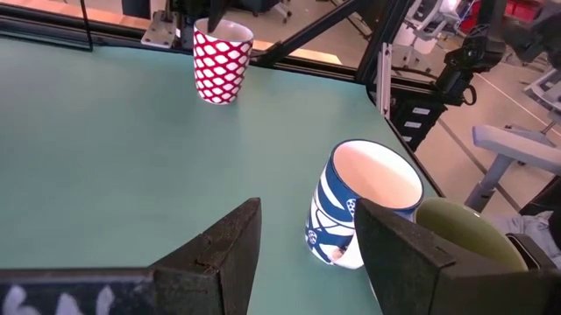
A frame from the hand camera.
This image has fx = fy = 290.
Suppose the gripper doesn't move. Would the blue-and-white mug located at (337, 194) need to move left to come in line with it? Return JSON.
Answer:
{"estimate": true}
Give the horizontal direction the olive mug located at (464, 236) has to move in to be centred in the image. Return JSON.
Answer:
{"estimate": "left"}
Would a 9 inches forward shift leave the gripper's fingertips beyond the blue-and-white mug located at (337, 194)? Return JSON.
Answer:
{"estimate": true}
